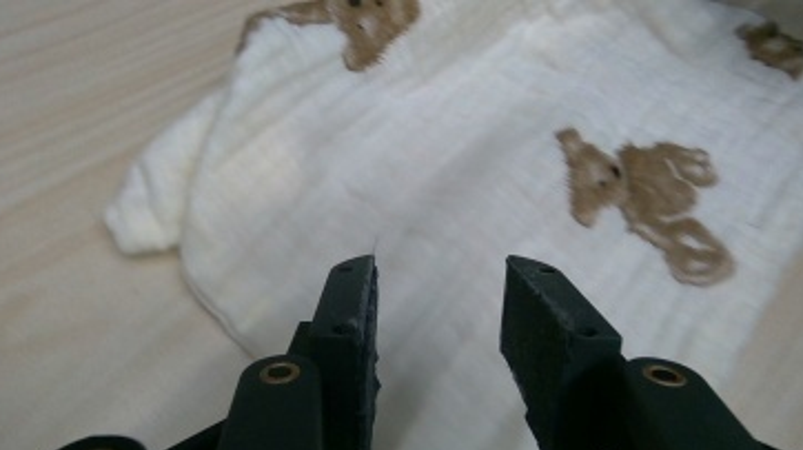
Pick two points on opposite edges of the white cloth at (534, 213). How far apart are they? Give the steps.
Physical size ≈ 21.1 cm
Opposite edges: (301, 27), (729, 368)
Size in the image = √((729 − 301)² + (368 − 27)²) = 547 px
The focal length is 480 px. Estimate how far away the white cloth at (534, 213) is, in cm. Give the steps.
Distance = focal length × physical size / size in the image = 480 × 21.1 / 547 = 18.5 cm
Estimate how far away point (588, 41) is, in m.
0.229
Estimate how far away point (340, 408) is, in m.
0.077
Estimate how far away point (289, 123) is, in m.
0.184
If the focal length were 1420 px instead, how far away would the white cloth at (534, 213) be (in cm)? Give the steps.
Distance = focal length × physical size / size in the image = 1420 × 21.1 / 547 = 54.8 cm
